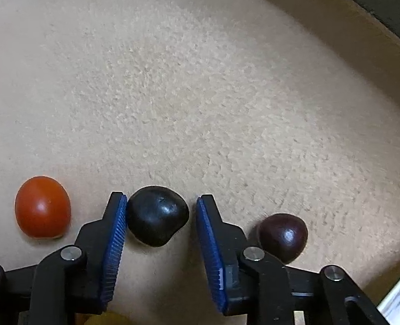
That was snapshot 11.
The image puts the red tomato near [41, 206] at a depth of 112 millimeters.
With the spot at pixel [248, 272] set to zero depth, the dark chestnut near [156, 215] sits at 34 millimeters.
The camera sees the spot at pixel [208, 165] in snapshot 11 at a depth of 132 millimeters.
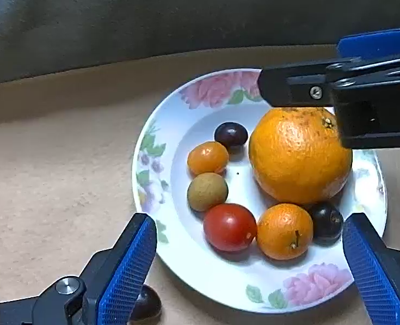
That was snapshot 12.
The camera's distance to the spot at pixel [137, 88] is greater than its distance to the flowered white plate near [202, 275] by 77 millimeters.
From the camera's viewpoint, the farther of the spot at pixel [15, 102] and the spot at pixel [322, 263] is the spot at pixel [15, 102].
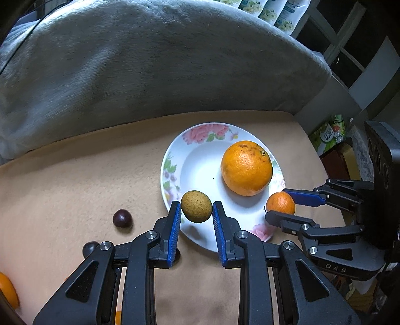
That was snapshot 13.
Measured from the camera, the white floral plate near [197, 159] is 208 millimeters away.
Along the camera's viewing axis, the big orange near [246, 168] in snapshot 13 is 168 millimeters out.
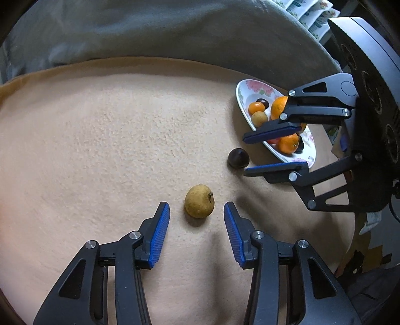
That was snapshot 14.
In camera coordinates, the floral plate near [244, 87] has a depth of 215 millimeters.
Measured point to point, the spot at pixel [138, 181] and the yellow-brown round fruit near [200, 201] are 59 millimeters apart.
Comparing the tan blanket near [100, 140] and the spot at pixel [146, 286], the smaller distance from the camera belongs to the spot at pixel [146, 286].
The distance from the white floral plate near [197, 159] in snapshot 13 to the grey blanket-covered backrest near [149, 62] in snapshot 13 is 136 millimeters.
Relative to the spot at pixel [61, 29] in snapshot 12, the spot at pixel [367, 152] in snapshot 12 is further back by 32 millimeters.
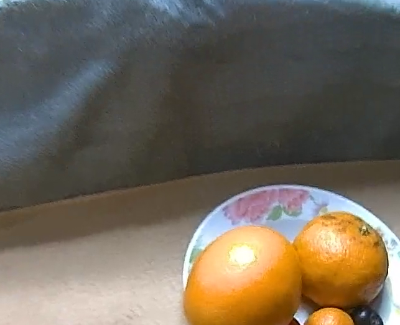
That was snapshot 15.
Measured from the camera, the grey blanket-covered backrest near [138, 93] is 252 millimeters away.
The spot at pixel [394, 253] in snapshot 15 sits 271 millimeters from the camera.
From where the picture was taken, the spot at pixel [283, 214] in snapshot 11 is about 117 millimeters away.
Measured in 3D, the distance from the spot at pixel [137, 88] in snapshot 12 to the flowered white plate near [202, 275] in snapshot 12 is 154 millimeters.
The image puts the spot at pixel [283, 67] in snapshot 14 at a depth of 244 millimeters.
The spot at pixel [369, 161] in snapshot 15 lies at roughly 373 millimeters from the camera.
